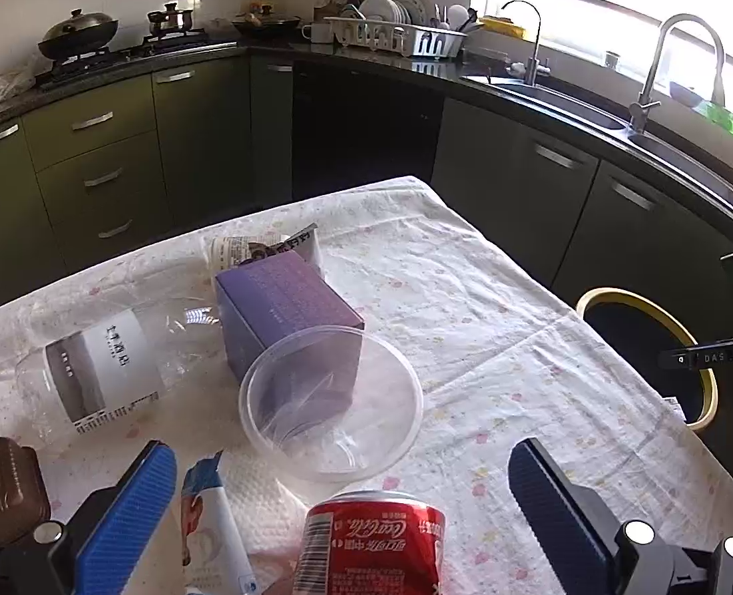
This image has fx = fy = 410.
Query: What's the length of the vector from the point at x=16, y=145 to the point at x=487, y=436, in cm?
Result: 142.8 cm
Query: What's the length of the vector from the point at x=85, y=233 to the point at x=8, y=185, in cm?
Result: 36.6 cm
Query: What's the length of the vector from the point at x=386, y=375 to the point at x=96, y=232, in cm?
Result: 146.2 cm
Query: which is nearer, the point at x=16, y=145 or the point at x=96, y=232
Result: The point at x=16, y=145
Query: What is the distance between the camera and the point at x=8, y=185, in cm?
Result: 89.4 cm
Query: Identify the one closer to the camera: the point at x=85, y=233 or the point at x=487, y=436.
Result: The point at x=487, y=436
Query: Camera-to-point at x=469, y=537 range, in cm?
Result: 19.7 cm
